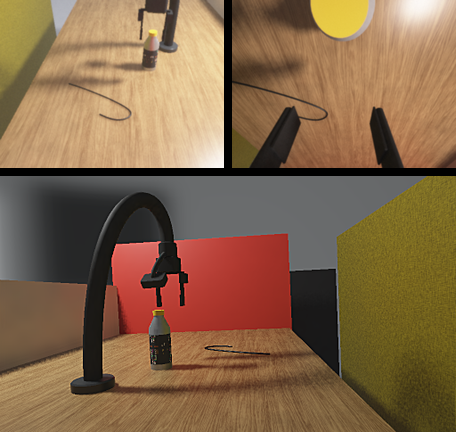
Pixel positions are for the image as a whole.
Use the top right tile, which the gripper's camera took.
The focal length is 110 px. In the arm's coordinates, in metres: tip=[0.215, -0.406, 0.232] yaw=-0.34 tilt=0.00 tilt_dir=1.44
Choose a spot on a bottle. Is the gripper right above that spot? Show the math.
Bottle: pixel (342, 17)
Where the gripper would land: (341, 52)
Error right in the picture ≈ 0.008 m
Error up in the picture ≈ 0.074 m
Picture right, in the arm's axes = (cos(yaw), sin(yaw)) = (cos(-0.34), sin(-0.34)) = (0.943, -0.333)
Picture up, in the arm's axes = (-sin(yaw), cos(yaw)) = (0.333, 0.943)
Move = error right × picture right + error up × picture up = 0.008 × (0.943, -0.333) + 0.074 × (0.333, 0.943) = (0.032, 0.067) m
Target = tip + move = (0.215, -0.406) + (0.032, 0.067) = (0.247, -0.339) m
Length of the move = √(0.032² + 0.067²) = 0.074 m
Lined up (within 0.02 m)? 0.074 ≥ 0.02, so no
